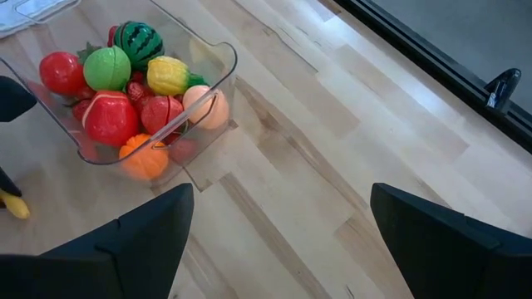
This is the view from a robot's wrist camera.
The side offset from the fingertips to the produce at pixel (x=133, y=91) works out to 0.17 m to the left.
Along the tool axis, the produce at pixel (x=133, y=91) sits beyond the tool tip by 0.24 m.
